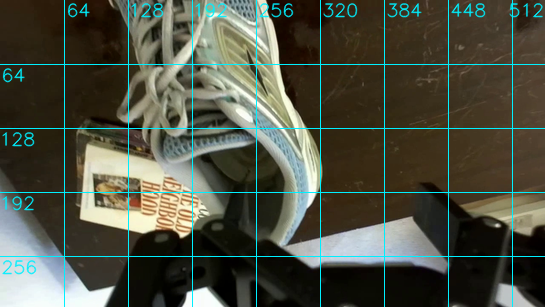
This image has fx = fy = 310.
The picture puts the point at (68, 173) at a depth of 17.0 inches.
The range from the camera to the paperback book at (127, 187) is 15.3 inches.
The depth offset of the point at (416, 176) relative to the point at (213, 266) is 12.8 inches.
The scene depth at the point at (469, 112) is 15.9 inches.
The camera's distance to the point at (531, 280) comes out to 4.5 inches.
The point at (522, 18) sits 14.1 inches from the camera.
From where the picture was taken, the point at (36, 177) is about 17.1 inches away.
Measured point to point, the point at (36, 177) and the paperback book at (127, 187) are 6.1 inches apart.
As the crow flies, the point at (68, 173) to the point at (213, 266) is 16.2 inches.
